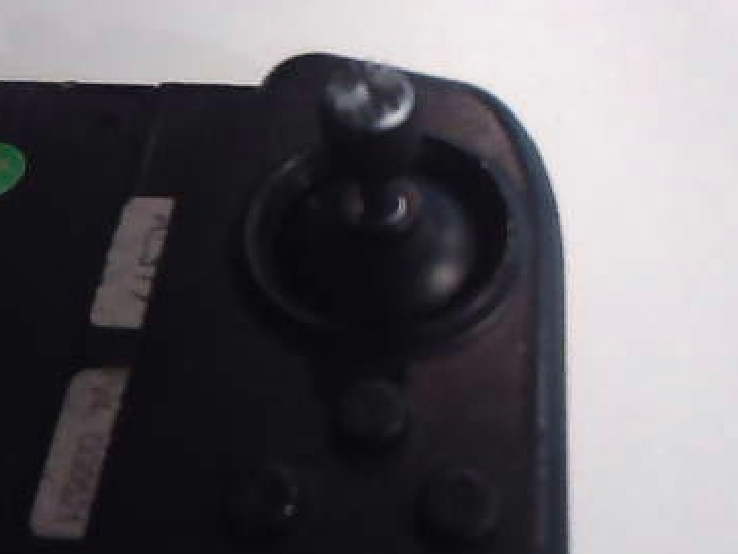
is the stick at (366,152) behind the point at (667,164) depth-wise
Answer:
No
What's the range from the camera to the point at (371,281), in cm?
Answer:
9.4 cm
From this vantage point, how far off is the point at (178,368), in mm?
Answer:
95 mm
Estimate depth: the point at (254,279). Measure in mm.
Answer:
97 mm
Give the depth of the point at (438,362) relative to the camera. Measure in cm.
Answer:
9.0 cm
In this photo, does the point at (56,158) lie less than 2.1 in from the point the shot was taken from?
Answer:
No
